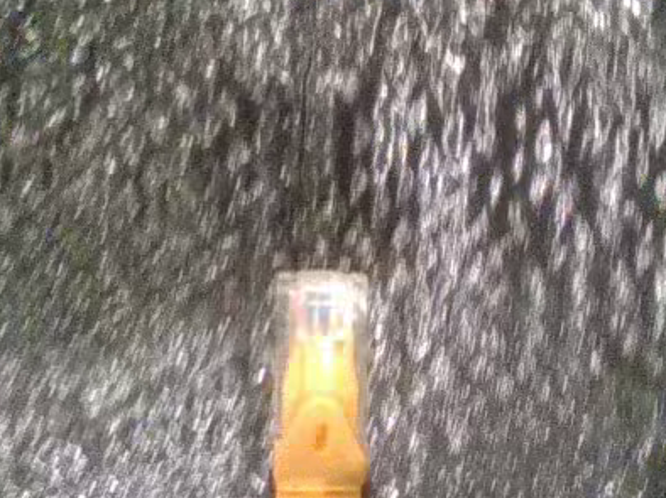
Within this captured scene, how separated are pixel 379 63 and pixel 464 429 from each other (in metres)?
0.104

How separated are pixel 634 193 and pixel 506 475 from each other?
0.087m

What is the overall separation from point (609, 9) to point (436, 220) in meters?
0.069

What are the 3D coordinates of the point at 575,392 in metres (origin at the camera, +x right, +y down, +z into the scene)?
(0.069, 0.041, 0.293)

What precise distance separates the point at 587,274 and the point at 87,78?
0.468ft

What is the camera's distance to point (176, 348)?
27.0 cm

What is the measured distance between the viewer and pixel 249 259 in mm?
269

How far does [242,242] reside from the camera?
0.267 meters

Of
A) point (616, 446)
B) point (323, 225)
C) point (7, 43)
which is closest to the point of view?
point (7, 43)

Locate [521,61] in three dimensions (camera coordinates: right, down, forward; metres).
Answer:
(0.049, -0.048, 0.270)

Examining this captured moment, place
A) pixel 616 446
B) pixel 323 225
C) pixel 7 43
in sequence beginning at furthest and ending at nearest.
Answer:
pixel 616 446, pixel 323 225, pixel 7 43

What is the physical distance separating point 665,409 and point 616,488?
2.7 centimetres

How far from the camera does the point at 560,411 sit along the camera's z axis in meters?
0.293

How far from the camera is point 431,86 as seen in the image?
0.267 m

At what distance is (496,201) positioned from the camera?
27.7 centimetres

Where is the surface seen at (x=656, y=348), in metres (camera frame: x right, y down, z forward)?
(0.092, 0.029, 0.294)

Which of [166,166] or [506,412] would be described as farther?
[506,412]

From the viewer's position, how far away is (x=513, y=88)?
27.1 cm

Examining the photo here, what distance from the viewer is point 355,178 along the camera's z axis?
0.882ft

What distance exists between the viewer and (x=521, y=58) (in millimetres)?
269

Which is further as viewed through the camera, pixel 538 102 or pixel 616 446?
pixel 616 446

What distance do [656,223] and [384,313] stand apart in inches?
3.12

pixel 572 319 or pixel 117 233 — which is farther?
pixel 572 319
